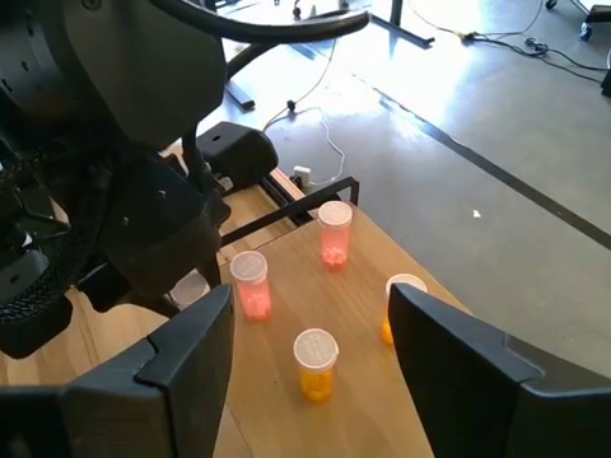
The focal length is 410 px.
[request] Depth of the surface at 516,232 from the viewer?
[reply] 5.5 ft
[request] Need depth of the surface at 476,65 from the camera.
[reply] 8.3 ft
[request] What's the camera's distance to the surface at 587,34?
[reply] 8.6 ft
